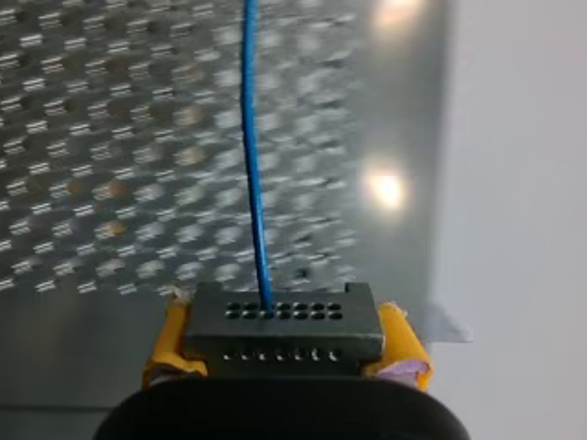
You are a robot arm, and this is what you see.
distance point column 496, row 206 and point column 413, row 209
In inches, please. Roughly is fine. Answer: 2 in
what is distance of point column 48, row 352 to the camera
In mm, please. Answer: 282 mm
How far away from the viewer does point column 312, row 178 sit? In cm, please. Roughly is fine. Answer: 29 cm
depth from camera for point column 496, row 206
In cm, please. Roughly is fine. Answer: 30 cm
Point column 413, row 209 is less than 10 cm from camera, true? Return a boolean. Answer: false
